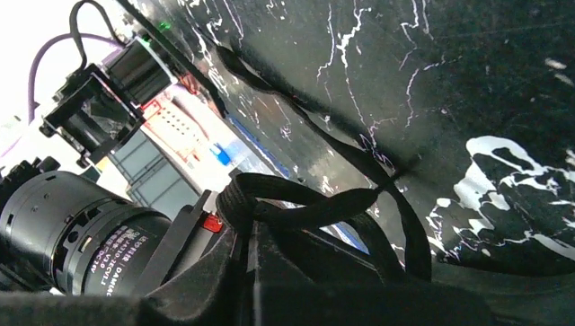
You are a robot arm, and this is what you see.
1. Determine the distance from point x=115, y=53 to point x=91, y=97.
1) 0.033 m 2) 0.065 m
2
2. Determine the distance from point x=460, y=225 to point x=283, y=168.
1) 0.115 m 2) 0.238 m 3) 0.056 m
2
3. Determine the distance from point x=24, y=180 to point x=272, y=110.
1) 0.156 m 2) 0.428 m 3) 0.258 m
1
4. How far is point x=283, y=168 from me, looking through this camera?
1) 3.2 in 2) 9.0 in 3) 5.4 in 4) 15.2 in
4
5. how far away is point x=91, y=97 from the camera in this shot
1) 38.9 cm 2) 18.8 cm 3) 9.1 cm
1
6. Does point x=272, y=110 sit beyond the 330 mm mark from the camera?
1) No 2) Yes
1
